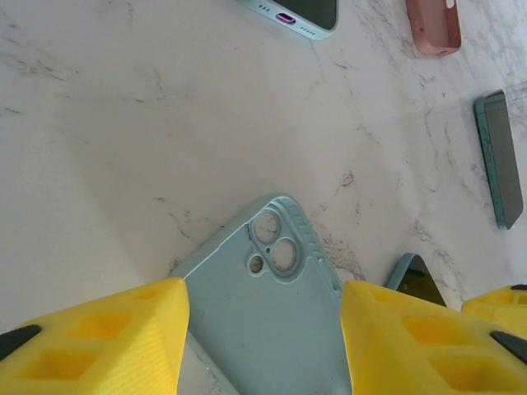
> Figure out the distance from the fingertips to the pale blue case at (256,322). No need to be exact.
roughly 2 in
